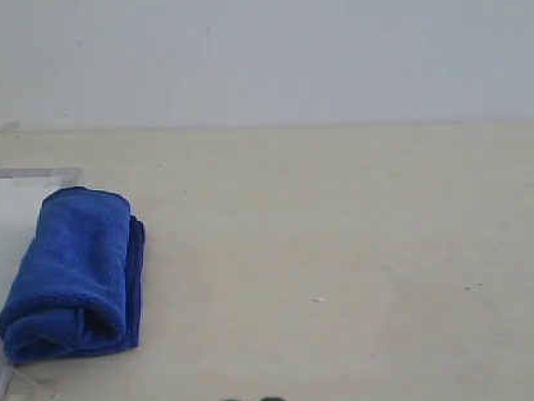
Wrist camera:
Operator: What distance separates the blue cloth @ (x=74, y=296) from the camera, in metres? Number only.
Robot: 0.357
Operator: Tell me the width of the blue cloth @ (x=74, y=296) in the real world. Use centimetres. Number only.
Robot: 7.8
